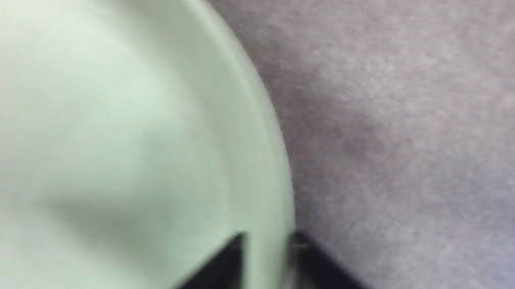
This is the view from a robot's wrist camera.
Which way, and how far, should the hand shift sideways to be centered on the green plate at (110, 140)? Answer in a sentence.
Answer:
The off-center distance of the green plate at (110, 140) from the gripper centerline is 5.8 cm left.
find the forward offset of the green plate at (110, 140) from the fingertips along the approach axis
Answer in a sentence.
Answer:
Along where the gripper points, the separation between its tips and the green plate at (110, 140) is 4.6 cm.
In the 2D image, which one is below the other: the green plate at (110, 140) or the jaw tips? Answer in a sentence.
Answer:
The jaw tips appear below the green plate at (110, 140) in the 2D image.
